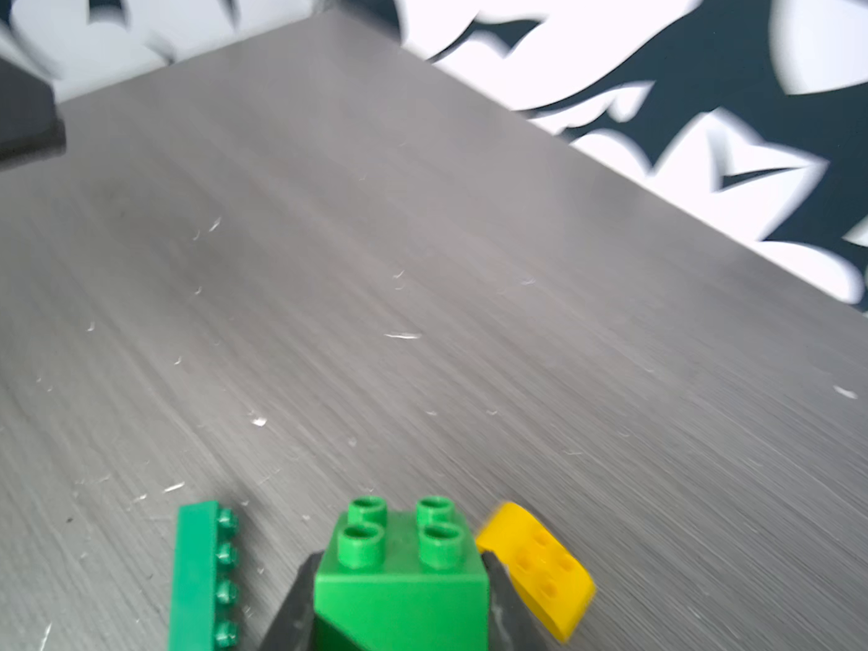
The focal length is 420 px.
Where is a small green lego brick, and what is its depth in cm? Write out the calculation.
Pixel: (399, 577)
Edges: (313, 599), (489, 599)
Size in the image = 489 − 313 = 176 px
Real size ≈ 3.2 cm
Distance from the camera = focal length × real size / size in the image = 420 × 3.2 / 176 = 7.6 cm
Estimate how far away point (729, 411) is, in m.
0.310
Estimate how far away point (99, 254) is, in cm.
32.9
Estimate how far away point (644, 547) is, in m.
0.250
